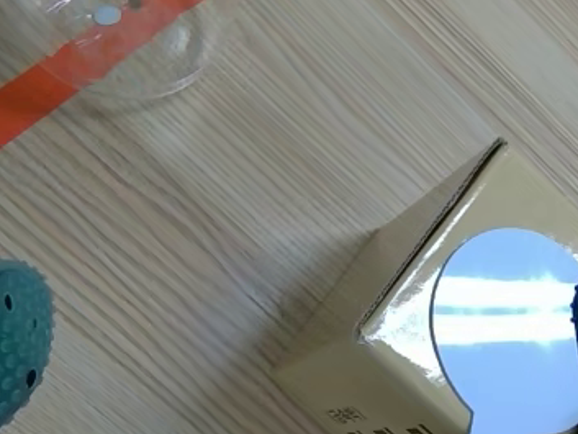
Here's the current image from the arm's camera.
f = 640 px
Input: which of the surface at <248, 398> and the surface at <459, 158> does the camera see from farther away
Output: Farther: the surface at <459, 158>
Input: which of the surface at <555, 395> and the surface at <35, 74> does the camera see from farther away
Output: Farther: the surface at <35, 74>
Input: which of the surface at <564, 390> and the surface at <269, 105> does the camera see from farther away
Output: Farther: the surface at <269, 105>
Input: Could you estimate how far the surface at <252, 192> is from the camera? Roughly is fine.
Output: It's about 306 millimetres away.
Input: What is the true 3D distance from the surface at <555, 395> to the surface at <248, 398>? Roughly is fine.
Output: Straight line: 130 millimetres.
Input: In the actual world, the surface at <564, 390> is how far from the surface at <35, 74>? Roughly is fine.
Output: 251 millimetres
Input: How far is the surface at <459, 158> from the surface at <269, 105>? Roughly is fine.
Output: 107 millimetres
